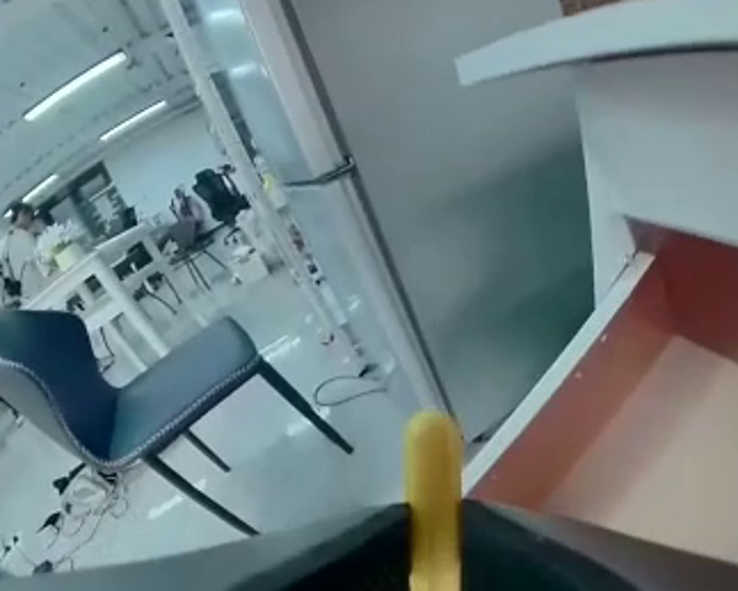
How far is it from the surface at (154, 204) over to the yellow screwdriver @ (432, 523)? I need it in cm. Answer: 691.9 cm
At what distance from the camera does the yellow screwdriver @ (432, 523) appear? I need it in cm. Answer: 10.1 cm
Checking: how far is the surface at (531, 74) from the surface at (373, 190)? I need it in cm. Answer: 38.2 cm
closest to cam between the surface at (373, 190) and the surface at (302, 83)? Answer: the surface at (302, 83)
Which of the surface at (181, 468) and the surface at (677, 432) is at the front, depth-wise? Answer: the surface at (677, 432)
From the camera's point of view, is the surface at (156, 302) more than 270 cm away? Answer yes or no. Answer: yes
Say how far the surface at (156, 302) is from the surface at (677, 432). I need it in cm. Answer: 446.5 cm
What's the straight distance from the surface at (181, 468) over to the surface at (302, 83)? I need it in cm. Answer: 134.8 cm
